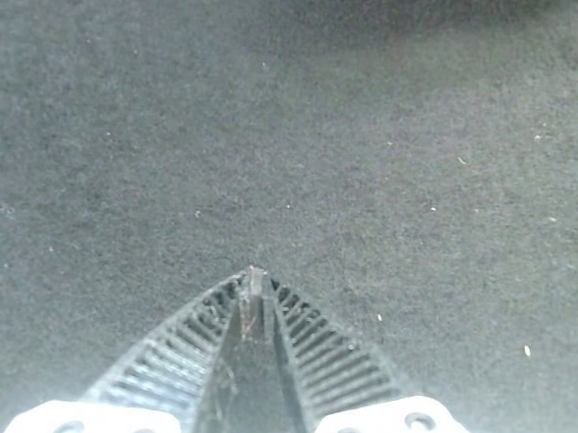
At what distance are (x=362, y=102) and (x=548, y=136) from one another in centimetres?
6.0

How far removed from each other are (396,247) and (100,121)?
11.1 cm

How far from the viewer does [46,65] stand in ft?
0.529

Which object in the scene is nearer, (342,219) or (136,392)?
(136,392)

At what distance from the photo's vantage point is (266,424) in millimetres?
132

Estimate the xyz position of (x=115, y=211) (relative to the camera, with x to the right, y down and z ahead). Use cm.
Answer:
(-6.0, -0.2, 15.3)

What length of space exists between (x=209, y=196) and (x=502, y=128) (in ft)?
0.324

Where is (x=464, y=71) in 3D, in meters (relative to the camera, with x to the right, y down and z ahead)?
(0.058, -0.048, 0.150)

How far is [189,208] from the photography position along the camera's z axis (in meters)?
0.151

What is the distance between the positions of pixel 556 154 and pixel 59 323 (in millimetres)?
172

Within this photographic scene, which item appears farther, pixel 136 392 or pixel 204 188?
pixel 204 188

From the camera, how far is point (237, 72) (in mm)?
156

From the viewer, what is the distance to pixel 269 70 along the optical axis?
0.509 feet

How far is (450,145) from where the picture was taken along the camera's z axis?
0.148 metres

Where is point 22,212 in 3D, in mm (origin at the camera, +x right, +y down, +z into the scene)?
(-94, -1, 155)

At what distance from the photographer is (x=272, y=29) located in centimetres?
15.7

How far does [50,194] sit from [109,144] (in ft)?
0.089

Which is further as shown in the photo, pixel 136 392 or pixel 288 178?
pixel 288 178

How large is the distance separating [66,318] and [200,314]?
66mm

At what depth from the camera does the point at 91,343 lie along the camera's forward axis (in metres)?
0.148

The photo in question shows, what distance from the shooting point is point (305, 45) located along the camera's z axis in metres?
0.155
